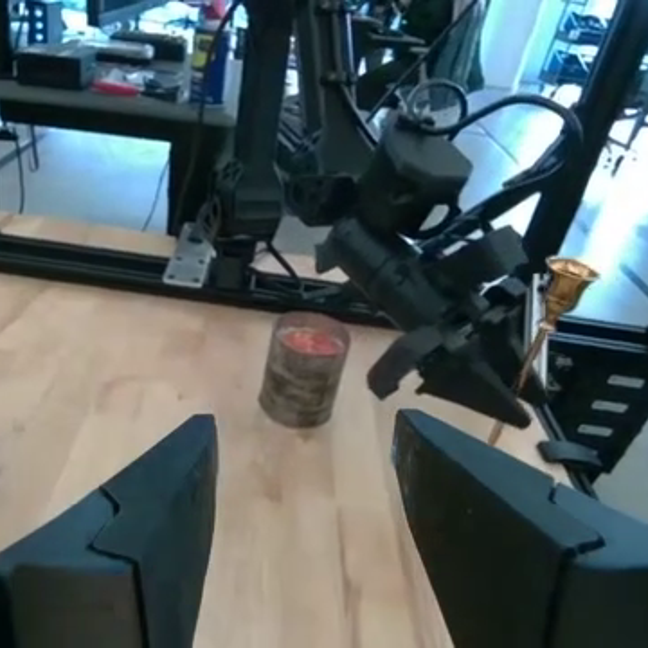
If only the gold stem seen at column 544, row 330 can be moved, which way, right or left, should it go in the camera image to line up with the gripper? left
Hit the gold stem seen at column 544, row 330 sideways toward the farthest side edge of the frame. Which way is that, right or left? left
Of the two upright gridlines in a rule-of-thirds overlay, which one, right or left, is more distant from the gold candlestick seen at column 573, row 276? left
